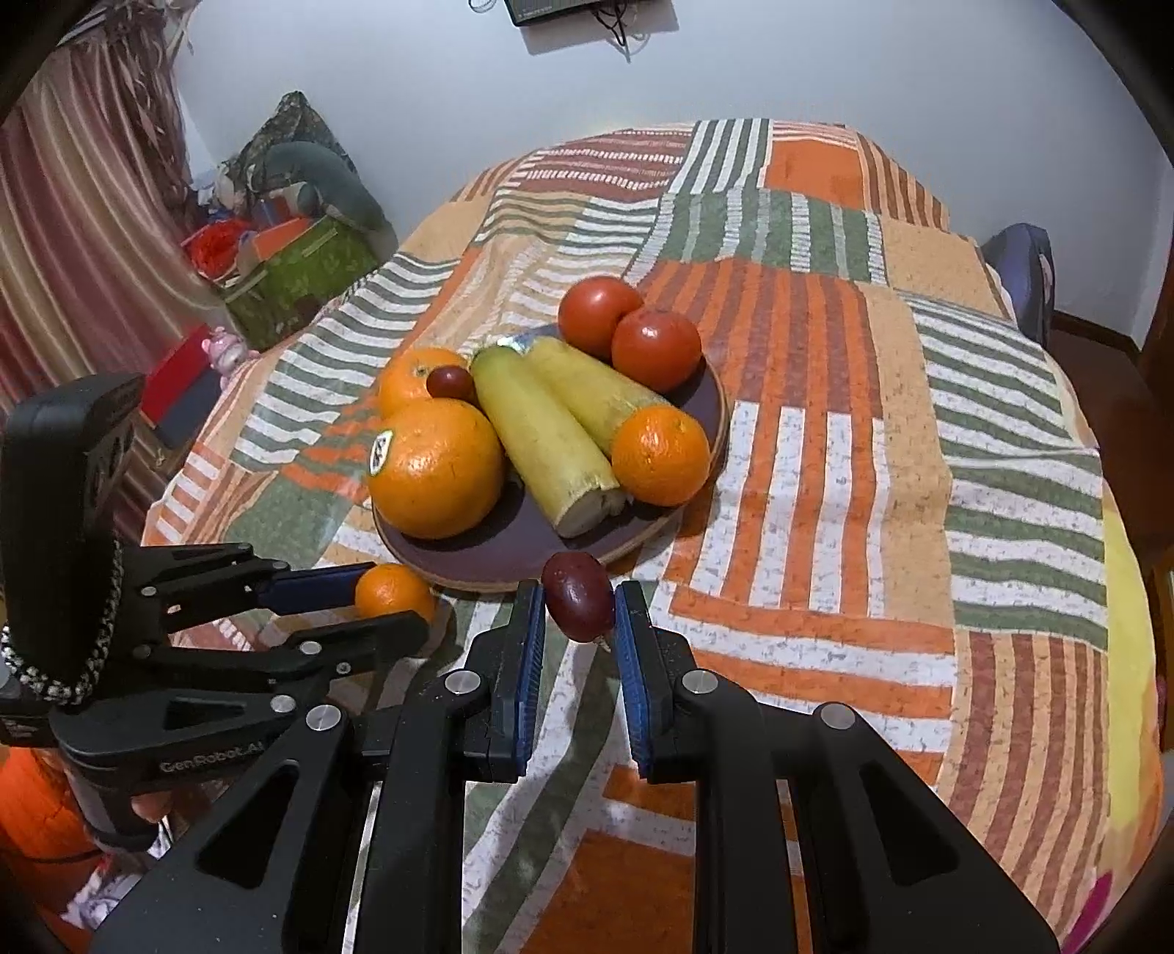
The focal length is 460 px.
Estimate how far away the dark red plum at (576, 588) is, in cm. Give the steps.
Actual size ≈ 2.5 cm
Edges: (568, 552), (590, 641)
Size in the image = √((590 - 568)² + (641 - 552)²) = 92 px
Depth = focal length · actual size / size in the image = 460 · 2.5 / 92 = 12.5 cm
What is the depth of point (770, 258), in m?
0.32
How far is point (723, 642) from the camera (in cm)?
14.7
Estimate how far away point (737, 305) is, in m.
0.27
